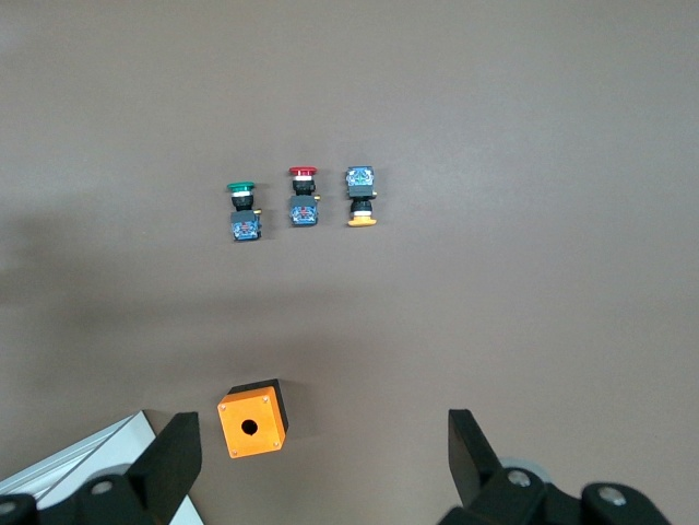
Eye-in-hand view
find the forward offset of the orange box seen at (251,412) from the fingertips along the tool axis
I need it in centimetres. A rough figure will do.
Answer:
38 cm
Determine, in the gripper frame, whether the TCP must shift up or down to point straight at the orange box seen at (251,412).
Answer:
down
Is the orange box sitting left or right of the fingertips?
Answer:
left
